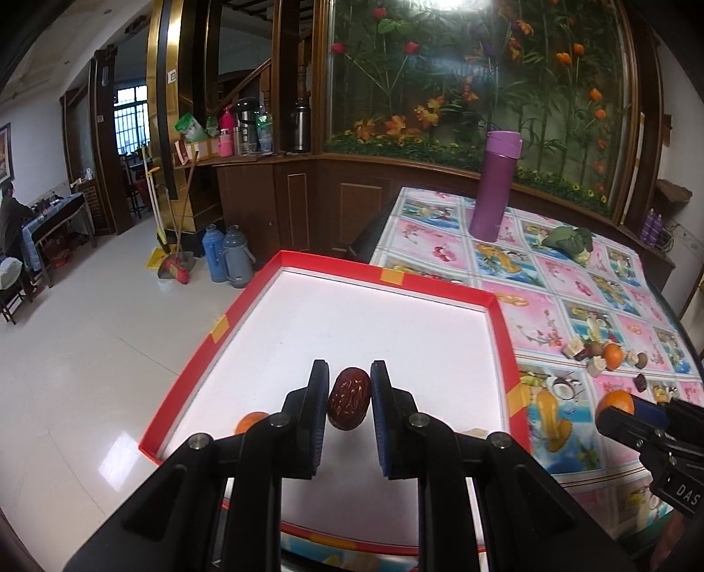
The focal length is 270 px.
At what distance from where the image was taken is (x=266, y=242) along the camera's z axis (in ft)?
5.12

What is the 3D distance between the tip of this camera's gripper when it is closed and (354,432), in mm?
77

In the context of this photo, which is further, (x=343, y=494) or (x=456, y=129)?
(x=456, y=129)

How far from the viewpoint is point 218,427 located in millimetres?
167

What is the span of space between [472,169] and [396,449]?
145.5 centimetres

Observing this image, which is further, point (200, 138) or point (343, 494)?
point (200, 138)

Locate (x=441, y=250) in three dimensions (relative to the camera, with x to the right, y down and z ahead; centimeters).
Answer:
(15.2, -7.7, 42.4)

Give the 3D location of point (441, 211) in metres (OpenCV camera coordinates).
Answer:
(0.208, -0.194, 0.569)

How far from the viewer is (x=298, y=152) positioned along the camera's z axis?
1.39m

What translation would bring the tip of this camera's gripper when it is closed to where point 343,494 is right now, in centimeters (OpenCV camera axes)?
(-0.3, 9.2, 1.0)

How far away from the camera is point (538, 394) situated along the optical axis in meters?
0.21

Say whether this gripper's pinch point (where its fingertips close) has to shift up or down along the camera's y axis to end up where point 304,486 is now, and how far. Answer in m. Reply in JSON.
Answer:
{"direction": "down", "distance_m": 0.087}

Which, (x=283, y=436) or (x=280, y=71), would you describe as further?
(x=280, y=71)

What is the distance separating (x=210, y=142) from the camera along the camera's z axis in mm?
1389

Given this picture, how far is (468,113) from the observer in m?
1.02

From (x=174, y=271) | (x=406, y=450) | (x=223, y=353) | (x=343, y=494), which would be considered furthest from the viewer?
(x=174, y=271)

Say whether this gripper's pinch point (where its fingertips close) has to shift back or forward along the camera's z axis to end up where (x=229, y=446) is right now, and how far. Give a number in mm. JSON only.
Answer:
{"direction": "back", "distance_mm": 63}

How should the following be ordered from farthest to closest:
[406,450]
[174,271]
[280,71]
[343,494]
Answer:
[174,271] → [280,71] → [343,494] → [406,450]

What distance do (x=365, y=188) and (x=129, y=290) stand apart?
5.941 feet

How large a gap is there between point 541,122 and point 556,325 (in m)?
1.33

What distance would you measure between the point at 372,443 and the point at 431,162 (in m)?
1.38

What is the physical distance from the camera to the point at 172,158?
4.593ft

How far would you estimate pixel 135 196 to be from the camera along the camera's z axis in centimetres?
260.7

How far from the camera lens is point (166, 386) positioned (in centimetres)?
98.9

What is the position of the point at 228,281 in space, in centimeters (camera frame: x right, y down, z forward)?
(-77.9, -10.3, 163.3)

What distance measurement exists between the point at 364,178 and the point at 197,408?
135.8 cm

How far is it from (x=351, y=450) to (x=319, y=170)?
56.73 inches
